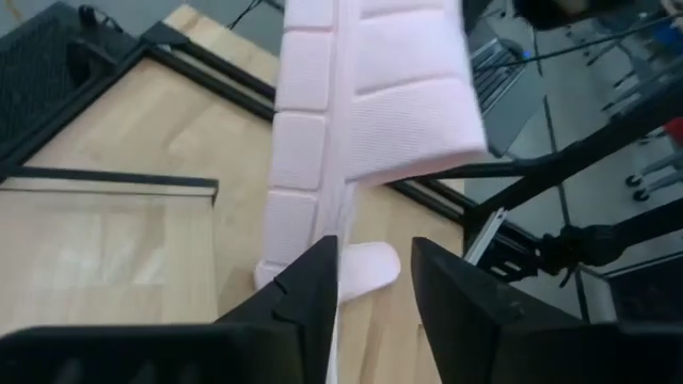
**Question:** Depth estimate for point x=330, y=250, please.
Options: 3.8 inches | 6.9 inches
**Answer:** 3.8 inches

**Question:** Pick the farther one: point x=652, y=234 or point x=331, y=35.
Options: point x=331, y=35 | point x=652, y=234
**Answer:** point x=652, y=234

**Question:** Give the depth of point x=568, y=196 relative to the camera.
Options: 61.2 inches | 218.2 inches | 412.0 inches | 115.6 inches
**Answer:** 115.6 inches

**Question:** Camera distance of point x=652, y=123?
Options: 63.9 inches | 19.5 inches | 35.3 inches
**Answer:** 19.5 inches

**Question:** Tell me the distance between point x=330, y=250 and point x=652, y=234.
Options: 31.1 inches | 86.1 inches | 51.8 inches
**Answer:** 31.1 inches

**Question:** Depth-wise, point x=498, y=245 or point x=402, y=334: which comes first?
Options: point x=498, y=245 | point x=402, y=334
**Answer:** point x=402, y=334

